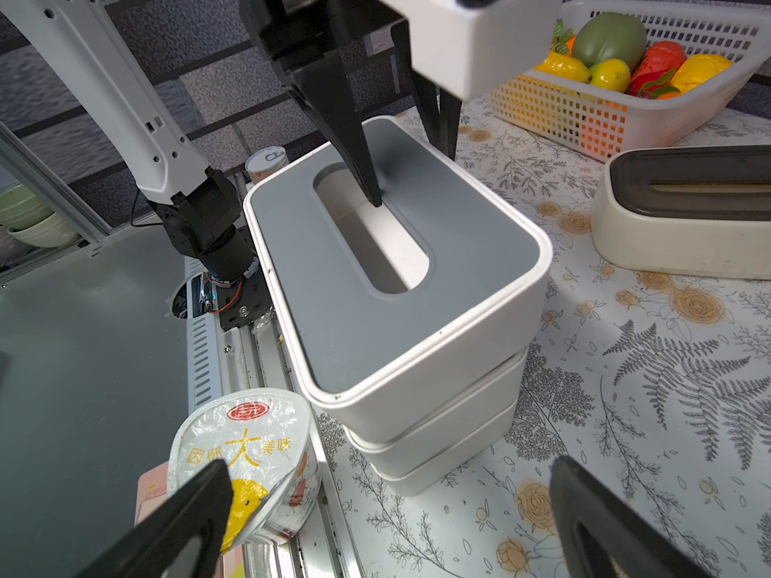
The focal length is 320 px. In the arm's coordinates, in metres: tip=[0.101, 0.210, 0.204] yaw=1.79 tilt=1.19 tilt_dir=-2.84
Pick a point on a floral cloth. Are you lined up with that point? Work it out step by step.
Floral cloth: pixel (683, 386)
Going straight down, the gripper lands at: (441, 550)
Error right in the picture: about 0.213 m
Error up in the picture: about 0.102 m
Picture right, in the arm's axes = (cos(yaw), sin(yaw)) = (cos(1.79), sin(1.79)) = (-0.217, 0.976)
Picture up, in the arm's axes = (-sin(yaw), cos(yaw)) = (-0.976, -0.217)
Move = error right * picture right + error up * picture up = 0.213 * (-0.217, 0.976) + 0.102 * (-0.976, -0.217) = (-0.146, 0.186) m
New position = tip + move = (0.101, 0.210) + (-0.146, 0.186) = (-0.045, 0.396) m
Length of the move = sqrt((-0.146)^2 + 0.186^2) = 0.236 m
Lined up (within 0.02 m)? 0.236 >= 0.02, so no
